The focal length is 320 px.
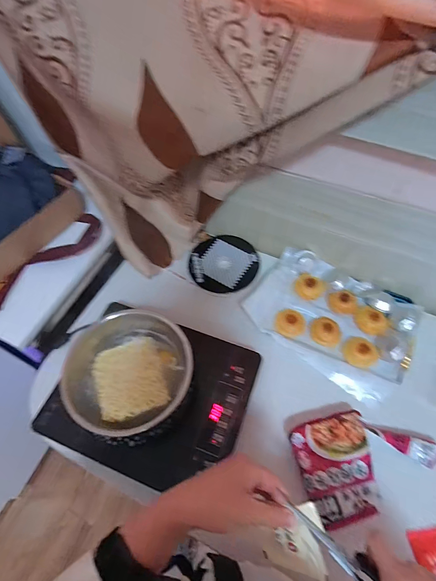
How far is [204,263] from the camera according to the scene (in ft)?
2.618

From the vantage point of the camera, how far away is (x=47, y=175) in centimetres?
81.1

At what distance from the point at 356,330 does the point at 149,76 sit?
0.617 m

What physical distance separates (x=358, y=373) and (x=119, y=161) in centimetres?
67.2

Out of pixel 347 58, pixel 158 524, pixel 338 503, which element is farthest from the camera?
pixel 338 503

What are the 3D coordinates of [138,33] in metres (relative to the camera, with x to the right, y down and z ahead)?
(-0.110, -0.359, 0.445)

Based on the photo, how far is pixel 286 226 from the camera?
759mm

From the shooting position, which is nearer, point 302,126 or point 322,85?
point 322,85

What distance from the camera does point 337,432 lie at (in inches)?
21.93

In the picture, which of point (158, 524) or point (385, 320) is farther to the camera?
point (385, 320)

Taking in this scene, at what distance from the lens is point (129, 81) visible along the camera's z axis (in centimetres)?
47.7

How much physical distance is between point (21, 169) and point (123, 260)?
322 millimetres

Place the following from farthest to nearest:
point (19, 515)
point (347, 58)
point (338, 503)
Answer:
point (19, 515), point (338, 503), point (347, 58)

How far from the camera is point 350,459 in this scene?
0.533 metres

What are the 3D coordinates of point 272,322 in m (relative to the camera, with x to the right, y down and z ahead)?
(0.119, 0.071, 0.701)

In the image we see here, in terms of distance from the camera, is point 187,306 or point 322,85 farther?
point 187,306

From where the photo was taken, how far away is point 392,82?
1.290ft

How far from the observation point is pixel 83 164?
73.8 cm

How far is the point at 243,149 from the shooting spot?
52.5cm

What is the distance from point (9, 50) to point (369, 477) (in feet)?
3.132

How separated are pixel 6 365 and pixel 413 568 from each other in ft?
3.966

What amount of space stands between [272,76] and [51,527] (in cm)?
141.4

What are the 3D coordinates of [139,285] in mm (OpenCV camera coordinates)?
(-189, -12, 773)
